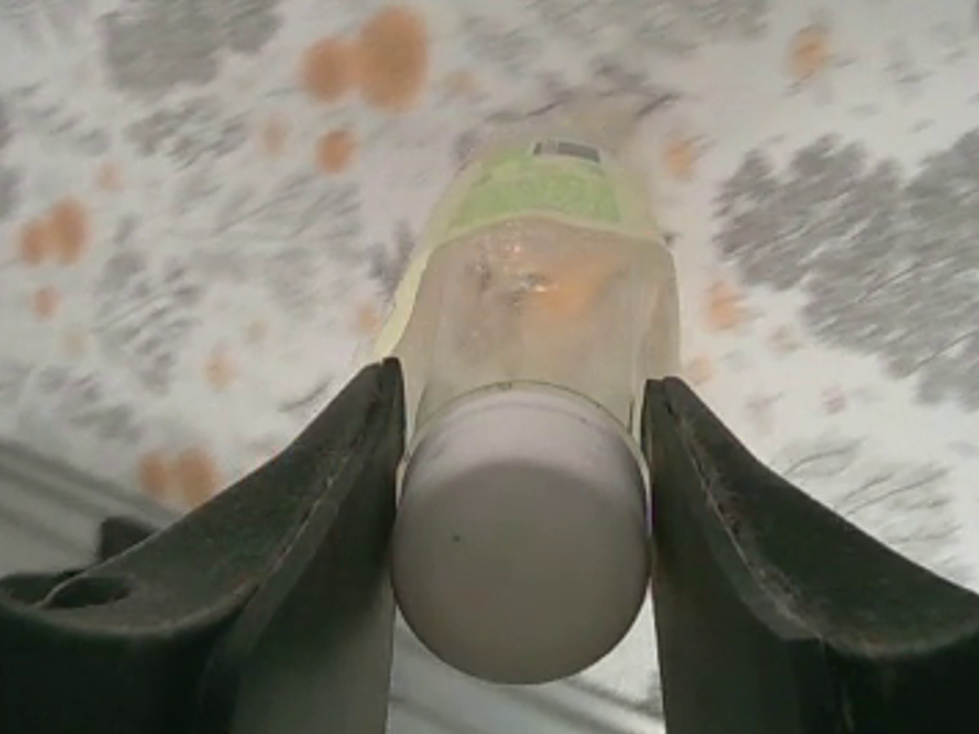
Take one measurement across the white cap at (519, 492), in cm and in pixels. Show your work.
Physical span ≈ 3.4 cm
Endpoints: (519, 386), (519, 683)
Span in pixels = 683 - 386 = 297 px
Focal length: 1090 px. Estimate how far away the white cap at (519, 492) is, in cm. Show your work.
Distance = focal length × physical span / span in pixels = 1090 × 3.4 / 297 = 12.5 cm
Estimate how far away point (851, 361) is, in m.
0.373
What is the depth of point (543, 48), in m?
0.441
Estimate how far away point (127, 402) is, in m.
0.626
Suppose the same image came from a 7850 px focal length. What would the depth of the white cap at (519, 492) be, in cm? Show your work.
Distance = focal length × physical span / span in pixels = 7850 × 3.4 / 297 = 89.9 cm
